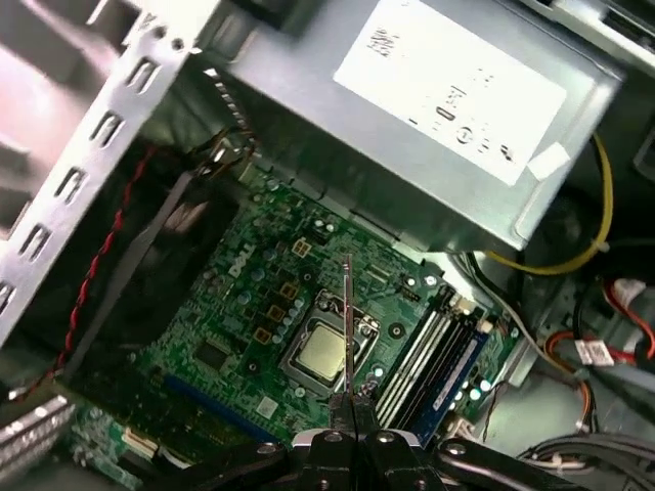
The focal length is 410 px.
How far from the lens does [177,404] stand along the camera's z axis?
0.26m

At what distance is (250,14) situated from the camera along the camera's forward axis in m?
0.15

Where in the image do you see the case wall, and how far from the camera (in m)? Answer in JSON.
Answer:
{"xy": [112, 123], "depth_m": 0.134}

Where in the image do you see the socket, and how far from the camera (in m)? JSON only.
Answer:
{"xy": [322, 348], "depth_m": 0.284}

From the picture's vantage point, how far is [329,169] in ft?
0.69

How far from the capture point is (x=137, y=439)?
273 mm

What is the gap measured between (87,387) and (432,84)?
235mm

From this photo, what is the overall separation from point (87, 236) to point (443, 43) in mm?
148

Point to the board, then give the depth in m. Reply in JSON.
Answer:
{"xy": [236, 306], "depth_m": 0.290}

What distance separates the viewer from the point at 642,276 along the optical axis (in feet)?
0.78

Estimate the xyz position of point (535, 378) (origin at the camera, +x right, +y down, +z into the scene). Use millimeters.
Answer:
(162, 99, 310)

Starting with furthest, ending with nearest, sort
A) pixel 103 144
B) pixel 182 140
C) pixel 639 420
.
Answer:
pixel 639 420 > pixel 182 140 > pixel 103 144

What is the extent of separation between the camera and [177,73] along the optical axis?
0.14 meters

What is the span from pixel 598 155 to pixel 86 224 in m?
0.25

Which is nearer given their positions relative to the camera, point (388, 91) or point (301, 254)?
point (388, 91)

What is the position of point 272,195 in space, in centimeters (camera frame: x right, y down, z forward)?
(-3.8, -4.0, 29.2)

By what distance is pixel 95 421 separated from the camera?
28.7 centimetres

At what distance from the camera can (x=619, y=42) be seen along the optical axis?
14.4cm

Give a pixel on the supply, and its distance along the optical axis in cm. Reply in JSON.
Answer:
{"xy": [441, 101], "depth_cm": 15.1}

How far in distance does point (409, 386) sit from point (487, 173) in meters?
0.18

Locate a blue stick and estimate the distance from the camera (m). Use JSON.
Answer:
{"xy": [457, 369], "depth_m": 0.272}

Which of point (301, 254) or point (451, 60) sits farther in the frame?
point (301, 254)
